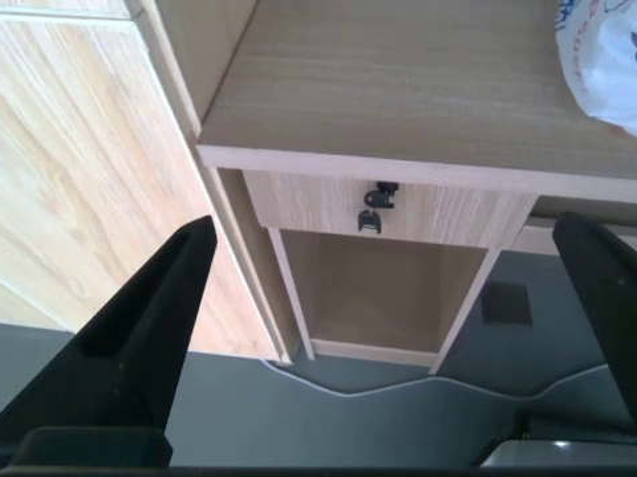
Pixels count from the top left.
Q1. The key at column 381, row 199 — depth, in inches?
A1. 16.6

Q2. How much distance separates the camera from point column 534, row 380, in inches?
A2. 36.9

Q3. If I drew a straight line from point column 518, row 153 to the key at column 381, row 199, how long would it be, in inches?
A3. 5.1

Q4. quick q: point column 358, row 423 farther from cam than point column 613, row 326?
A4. yep

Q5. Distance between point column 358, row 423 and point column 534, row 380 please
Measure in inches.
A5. 15.8

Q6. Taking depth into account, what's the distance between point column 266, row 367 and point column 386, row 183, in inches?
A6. 27.5

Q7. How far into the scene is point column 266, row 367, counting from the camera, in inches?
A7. 39.4

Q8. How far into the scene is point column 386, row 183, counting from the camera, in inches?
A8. 16.8

